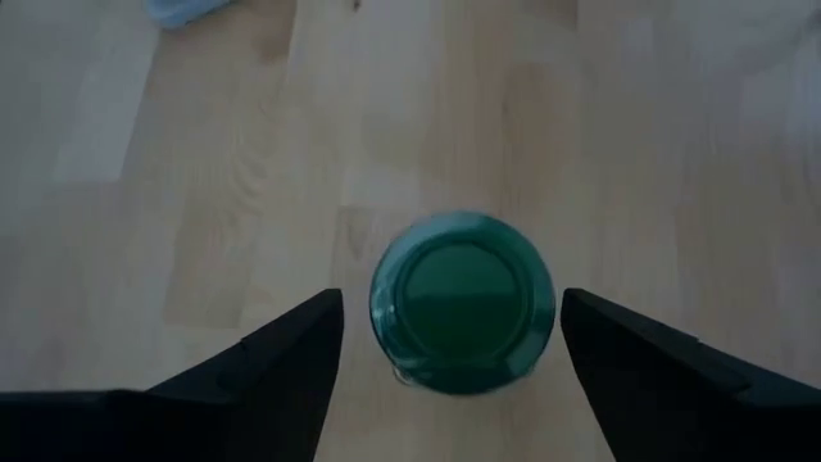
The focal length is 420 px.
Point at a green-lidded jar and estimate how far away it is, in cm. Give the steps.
Location: (463, 300)
Edges: (370, 302), (554, 302)
Size in the image = 554 - 370 = 184 px
Actual size ≈ 4.5 cm
Depth = focal length * actual size / size in the image = 420 * 4.5 / 184 = 10.3 cm
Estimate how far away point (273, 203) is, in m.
0.226
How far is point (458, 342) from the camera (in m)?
0.097
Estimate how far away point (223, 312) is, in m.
0.212
